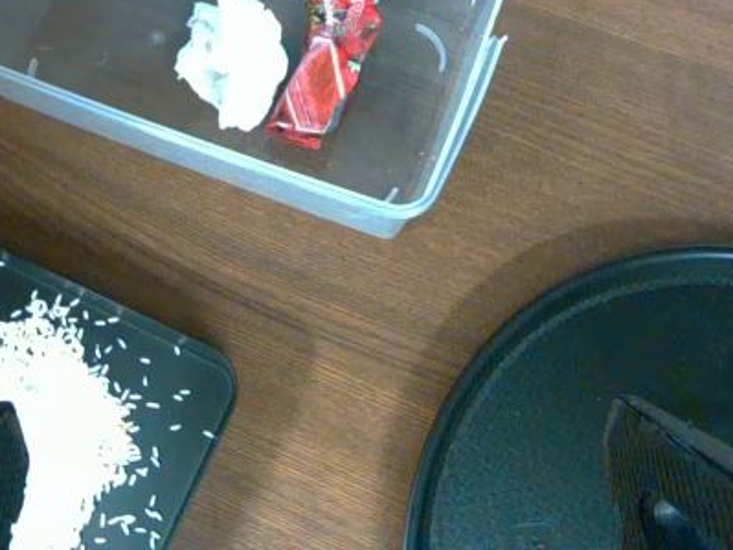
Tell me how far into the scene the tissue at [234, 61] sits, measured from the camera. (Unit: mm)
373 mm

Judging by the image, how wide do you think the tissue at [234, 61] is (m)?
0.068 m

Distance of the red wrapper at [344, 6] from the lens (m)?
0.393 m

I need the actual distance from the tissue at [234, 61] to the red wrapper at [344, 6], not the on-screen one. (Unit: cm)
8.4 cm

